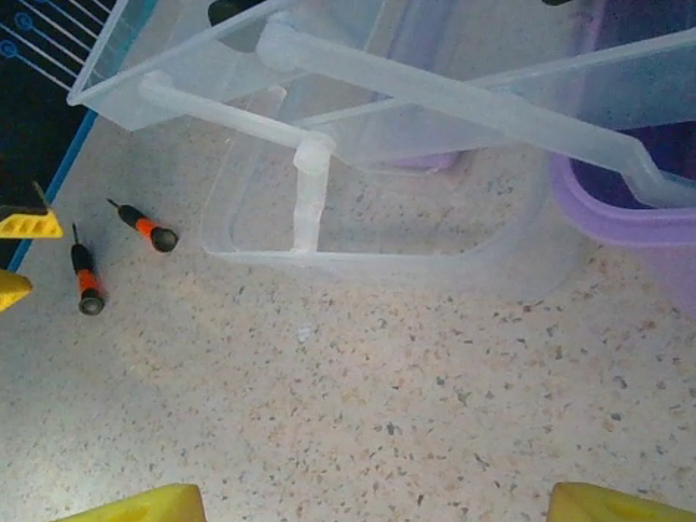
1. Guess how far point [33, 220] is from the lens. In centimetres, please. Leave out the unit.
37.7
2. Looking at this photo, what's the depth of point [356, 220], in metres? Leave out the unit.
0.282
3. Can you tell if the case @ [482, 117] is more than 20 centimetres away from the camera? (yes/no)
no
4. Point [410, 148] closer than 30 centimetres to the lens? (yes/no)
yes
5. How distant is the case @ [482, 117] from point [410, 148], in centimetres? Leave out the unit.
3.5
